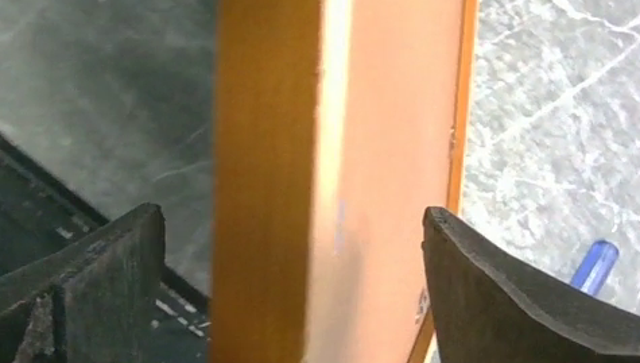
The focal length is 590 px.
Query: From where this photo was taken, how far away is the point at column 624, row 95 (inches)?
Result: About 21.0in.
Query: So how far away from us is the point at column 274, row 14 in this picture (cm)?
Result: About 9.9cm.
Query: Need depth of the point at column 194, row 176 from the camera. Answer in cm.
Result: About 33.3cm.
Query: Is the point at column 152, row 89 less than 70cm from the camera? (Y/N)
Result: Y.
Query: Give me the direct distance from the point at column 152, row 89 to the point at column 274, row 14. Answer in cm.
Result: About 22.8cm.
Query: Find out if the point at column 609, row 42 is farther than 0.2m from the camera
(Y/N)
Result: Y.
